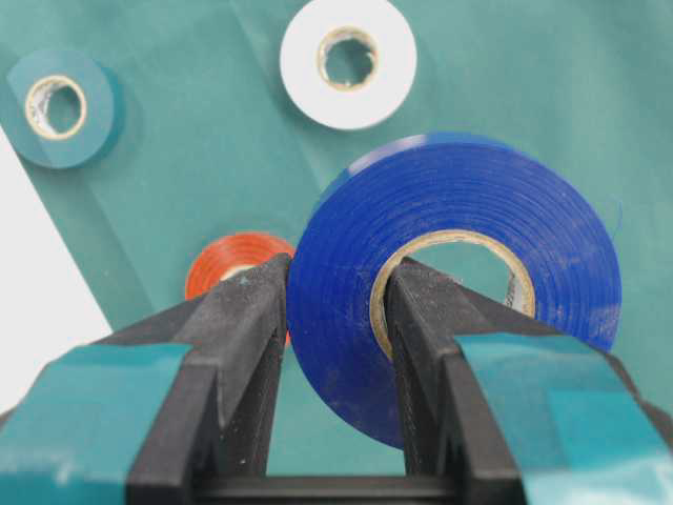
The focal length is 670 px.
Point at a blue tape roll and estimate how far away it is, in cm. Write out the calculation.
Pixel: (53, 153)
Edge pixels: (57, 49), (57, 167)
Apparent span = 167 - 49 = 118 px
Actual span ≈ 6.9 cm
Depth = focal length × actual span / apparent span = 670 × 6.9 / 118 = 39.2 cm
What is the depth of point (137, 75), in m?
0.406
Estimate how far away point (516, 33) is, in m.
0.383
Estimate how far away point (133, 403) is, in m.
0.081
